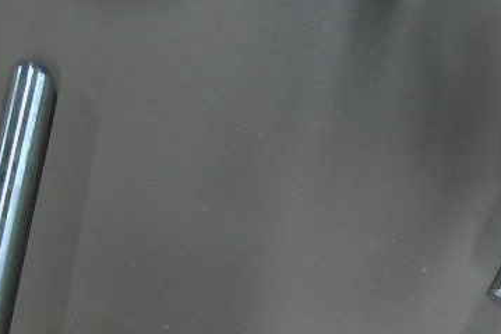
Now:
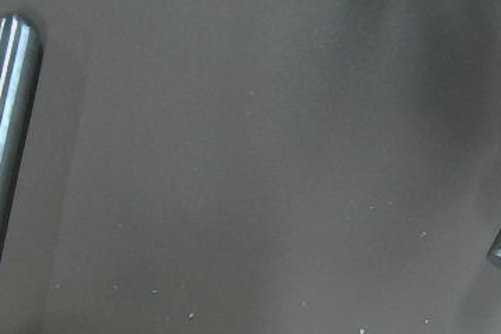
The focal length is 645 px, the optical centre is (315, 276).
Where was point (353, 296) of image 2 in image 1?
[358, 330]
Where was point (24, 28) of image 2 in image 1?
[39, 75]
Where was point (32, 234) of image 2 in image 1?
[47, 272]
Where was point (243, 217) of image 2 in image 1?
[251, 254]
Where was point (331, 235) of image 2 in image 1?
[336, 271]
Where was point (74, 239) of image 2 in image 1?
[88, 277]
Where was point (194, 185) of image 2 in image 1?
[204, 224]
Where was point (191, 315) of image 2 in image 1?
out of view
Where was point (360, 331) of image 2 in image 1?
out of view
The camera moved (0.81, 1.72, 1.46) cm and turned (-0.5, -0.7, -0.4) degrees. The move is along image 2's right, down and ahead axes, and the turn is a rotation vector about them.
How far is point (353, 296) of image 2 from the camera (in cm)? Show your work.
Same point in image 1: (358, 330)
Lens distortion: small
Corrected for the turn = (358, 330) rotated by (0.5, 0.7, 0.4) degrees = (366, 325)
Parallax in y = 325 − 296 = 29 px
Pixels from centre = 325 − 276 = 49 px
Depth = (focal length × move down − pixels from centre × move ahead) / parallax = (645 × 1.72 − 49 × 1.46) / 29 = (1109.4 − 71.54) / 29 = 1037.86 / 29 = 35.8 cm
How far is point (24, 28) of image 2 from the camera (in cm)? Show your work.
Same point in image 1: (39, 75)
Lens distortion: small
Corrected for the turn = (39, 75) rotated by (0.5, 0.7, 0.4) degrees = (49, 68)
Parallax in y = 68 − 28 = 40 px
Pixels from centre = 68 − 276 = -208 px
Depth = (focal length × move down − pixels from centre × move ahead) / parallax = (645 × 1.72 − (-208) × 1.46) / 40 = (1109.4 − (-303.68)) / 40 = 1413.08 / 40 = 35.3 cm
